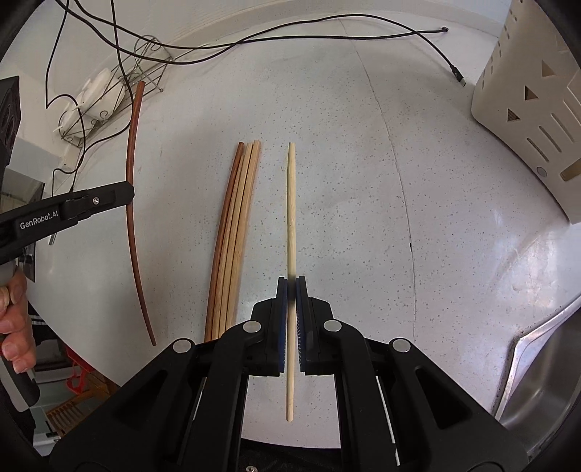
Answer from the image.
Question: Is the spot at pixel 291,240 more than 30 centimetres from where the picture was taken? (yes/no)
Answer: no

Question: Measure the straight-line distance from the spot at pixel 312,94 to the pale chopstick seen at 291,203. Give it in centimetres. Round it. Answer in a sentence.
Answer: The distance of the spot at pixel 312,94 from the pale chopstick seen at 291,203 is about 14 centimetres.

Question: Could you check which is nearer to the camera, the pale chopstick seen at 291,203 or the spot at pixel 384,136? Answer in a sentence.
Answer: Of the pale chopstick seen at 291,203 and the spot at pixel 384,136, the one in front from the camera's view is the pale chopstick seen at 291,203.

Question: Estimate the distance from the camera to the spot at pixel 426,132. Give it in centimetres. Round it. Answer in a sentence.
Answer: The spot at pixel 426,132 appears at a camera distance of 17 centimetres.

Question: distance camera the spot at pixel 161,175
Give it in centimetres. Round it. Answer in a sentence.
Answer: The camera is separated from the spot at pixel 161,175 by 23 centimetres.

Question: The spot at pixel 312,94 farther than the spot at pixel 295,411 by in centimetres? Round it. Answer in a sentence.
Answer: Compared with the spot at pixel 295,411, the spot at pixel 312,94 is farther from the lens by 5 centimetres.

Question: Determine the distance from the spot at pixel 161,175 to the spot at pixel 305,147. Give it in centimetres. Round it. Answer in a sentence.
Answer: Measured point to point, the spot at pixel 161,175 and the spot at pixel 305,147 are 17 centimetres apart.

Question: What's the camera depth reading for the spot at pixel 305,147 in centimetres? Round it. Answer in a sentence.
Answer: The camera sees the spot at pixel 305,147 at a depth of 19 centimetres.

